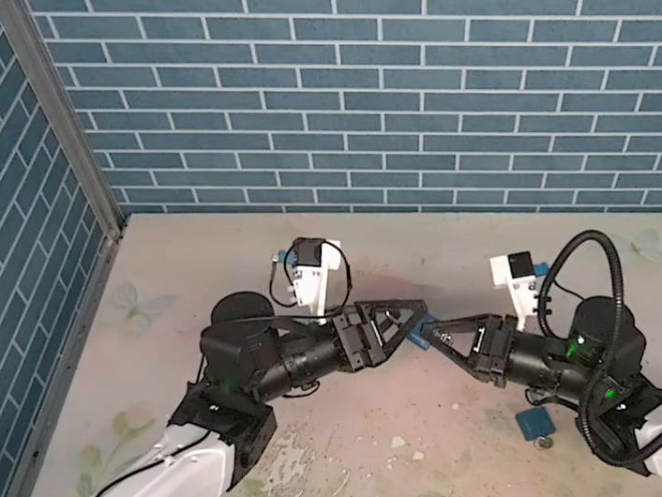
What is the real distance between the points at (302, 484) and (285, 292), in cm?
33.3
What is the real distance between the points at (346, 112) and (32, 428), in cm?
67.4
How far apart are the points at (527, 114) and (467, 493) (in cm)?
58.8
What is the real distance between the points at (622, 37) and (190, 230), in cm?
78.6
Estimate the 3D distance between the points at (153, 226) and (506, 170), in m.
0.634
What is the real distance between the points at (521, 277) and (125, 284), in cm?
71.5
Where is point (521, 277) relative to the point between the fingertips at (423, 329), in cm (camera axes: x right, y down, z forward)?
10.8, -5.9, -1.5
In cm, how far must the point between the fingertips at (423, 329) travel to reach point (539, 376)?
13.9
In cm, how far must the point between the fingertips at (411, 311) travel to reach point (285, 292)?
14.1
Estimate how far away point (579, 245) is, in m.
0.702
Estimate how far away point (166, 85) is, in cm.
106.2
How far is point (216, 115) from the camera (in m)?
1.104
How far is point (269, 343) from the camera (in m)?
0.637
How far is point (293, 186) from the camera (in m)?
1.217
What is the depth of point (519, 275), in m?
0.757
